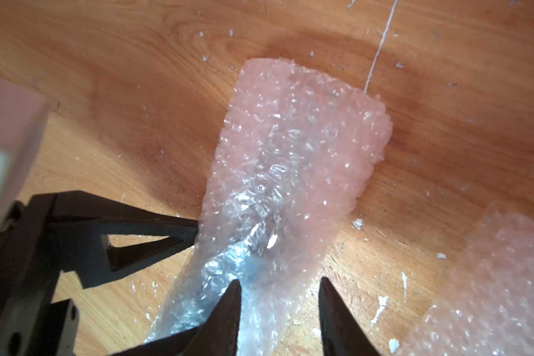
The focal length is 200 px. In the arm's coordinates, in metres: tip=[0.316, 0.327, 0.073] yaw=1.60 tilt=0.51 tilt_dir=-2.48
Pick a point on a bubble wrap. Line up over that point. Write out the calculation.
Bubble wrap: pixel (501, 311)
Where the gripper would land: (306, 243)
Offset right in the picture ≈ 0.113 m
Offset up in the picture ≈ -0.023 m
Picture right, in the arm's axes = (cos(yaw), sin(yaw)) = (cos(1.60), sin(1.60)) = (-0.029, 1.000)
Picture up, in the arm's axes = (-sin(yaw), cos(yaw)) = (-1.000, -0.029)
Move = offset right · picture right + offset up · picture up = 0.113 · (-0.029, 1.000) + (-0.023) · (-1.000, -0.029) = (0.020, 0.114) m
Goal = tip + move = (0.316, 0.327) + (0.020, 0.114) = (0.336, 0.441) m
Length of the move = √(0.020² + 0.114²) = 0.116 m
Lined up before moving (within 0.02 m)? 0.116 ≥ 0.02, so no
